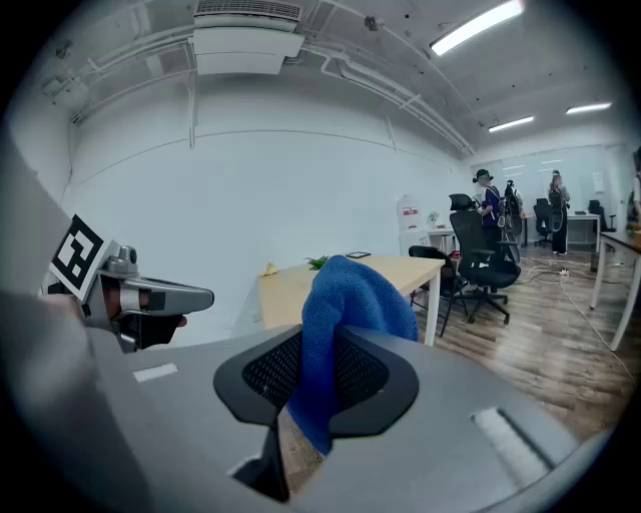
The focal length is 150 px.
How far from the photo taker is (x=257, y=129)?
1172mm

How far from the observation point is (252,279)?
125.2cm

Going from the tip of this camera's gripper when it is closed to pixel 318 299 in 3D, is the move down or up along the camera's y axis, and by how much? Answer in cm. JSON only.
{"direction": "up", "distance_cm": 1.9}

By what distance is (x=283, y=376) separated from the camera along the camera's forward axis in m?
0.078

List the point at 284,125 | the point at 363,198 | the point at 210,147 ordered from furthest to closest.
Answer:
the point at 363,198, the point at 284,125, the point at 210,147

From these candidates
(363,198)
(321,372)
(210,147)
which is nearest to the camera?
(321,372)

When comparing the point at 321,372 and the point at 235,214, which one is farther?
the point at 235,214

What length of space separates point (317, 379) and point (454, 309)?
1.952 meters

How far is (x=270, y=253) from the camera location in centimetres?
130.9

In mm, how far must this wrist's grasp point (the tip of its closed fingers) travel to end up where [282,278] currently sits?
1010

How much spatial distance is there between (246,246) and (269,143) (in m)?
1.006

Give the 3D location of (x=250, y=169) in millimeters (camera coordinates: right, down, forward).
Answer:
(-623, -731, 1188)

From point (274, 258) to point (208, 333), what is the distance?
0.938m

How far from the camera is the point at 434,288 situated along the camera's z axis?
2.666ft

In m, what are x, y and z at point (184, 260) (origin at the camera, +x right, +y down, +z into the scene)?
(-1.126, 0.070, 1.007)

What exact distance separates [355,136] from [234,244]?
1869 millimetres

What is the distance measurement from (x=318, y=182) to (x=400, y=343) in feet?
5.194

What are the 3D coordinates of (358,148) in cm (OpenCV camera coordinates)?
(46.6, -128.2, 164.7)

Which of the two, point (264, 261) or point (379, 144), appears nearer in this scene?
point (264, 261)

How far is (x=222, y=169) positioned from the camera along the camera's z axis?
3.567 feet

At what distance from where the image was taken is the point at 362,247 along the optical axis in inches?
67.67

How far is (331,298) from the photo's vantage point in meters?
0.104

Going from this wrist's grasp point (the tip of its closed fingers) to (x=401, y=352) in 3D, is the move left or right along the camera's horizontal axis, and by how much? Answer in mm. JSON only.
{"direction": "right", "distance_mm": 48}

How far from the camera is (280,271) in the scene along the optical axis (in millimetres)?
1325

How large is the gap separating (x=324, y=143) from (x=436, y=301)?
1.787 meters

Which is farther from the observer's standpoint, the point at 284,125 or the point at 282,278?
the point at 284,125

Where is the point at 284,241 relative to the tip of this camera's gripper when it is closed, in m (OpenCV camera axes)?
(-0.319, -0.141, 1.250)
